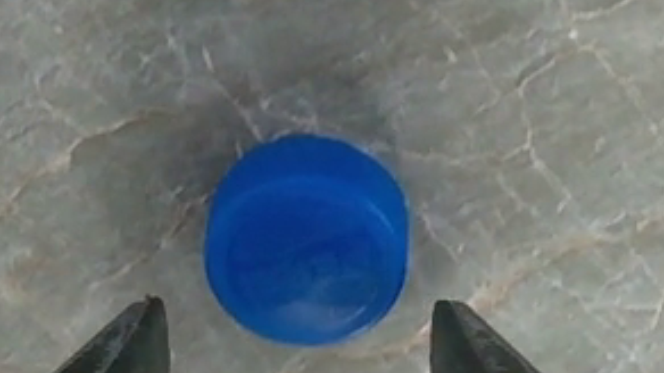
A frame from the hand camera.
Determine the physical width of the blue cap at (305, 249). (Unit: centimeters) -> To grasp the blue cap at (305, 249), the gripper must open about 2.9 centimeters.
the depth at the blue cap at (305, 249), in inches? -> From where the picture was taken, the blue cap at (305, 249) is about 5.4 inches away.
